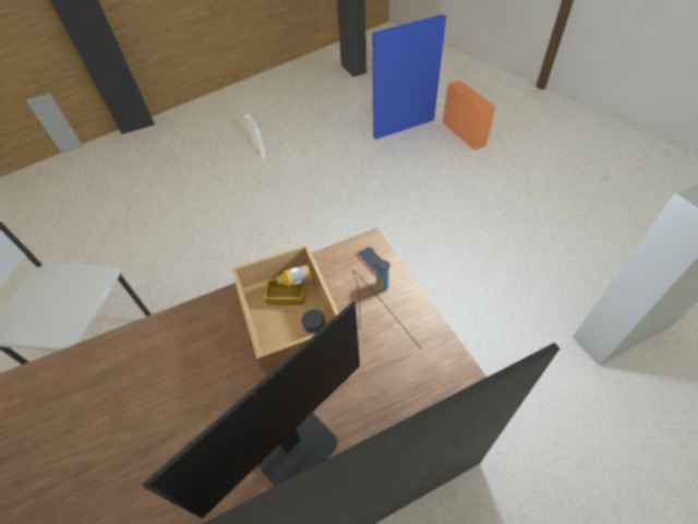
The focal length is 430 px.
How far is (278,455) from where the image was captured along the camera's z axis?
1.268 metres

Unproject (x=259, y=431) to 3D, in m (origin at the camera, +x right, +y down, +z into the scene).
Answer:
(-0.216, 0.408, 1.022)

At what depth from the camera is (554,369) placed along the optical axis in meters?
2.037

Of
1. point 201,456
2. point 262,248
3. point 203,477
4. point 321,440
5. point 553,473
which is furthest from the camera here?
point 262,248

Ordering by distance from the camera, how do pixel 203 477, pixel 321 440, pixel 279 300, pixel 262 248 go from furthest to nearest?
pixel 262 248, pixel 279 300, pixel 321 440, pixel 203 477

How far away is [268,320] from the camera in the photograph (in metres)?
1.579

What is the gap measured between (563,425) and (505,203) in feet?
4.658

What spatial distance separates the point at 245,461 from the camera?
1059mm

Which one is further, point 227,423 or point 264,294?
point 264,294

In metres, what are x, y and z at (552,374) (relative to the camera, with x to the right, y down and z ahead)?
(0.966, 0.536, 2.020)

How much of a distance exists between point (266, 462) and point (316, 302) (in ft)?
1.898

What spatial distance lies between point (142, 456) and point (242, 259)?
55.97 inches

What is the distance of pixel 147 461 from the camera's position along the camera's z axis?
128.7 centimetres

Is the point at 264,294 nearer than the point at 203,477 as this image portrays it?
No

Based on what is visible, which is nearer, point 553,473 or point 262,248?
point 553,473

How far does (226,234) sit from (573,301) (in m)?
2.069

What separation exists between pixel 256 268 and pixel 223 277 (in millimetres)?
952

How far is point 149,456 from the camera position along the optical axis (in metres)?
1.294

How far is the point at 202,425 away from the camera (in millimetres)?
1347

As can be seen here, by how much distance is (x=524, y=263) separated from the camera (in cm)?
245.0

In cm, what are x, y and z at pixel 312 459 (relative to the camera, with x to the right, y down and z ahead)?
(-10.8, 58.2, 125.7)

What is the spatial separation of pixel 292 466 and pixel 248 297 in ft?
2.145

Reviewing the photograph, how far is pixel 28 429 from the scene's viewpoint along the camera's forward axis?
136.7 cm
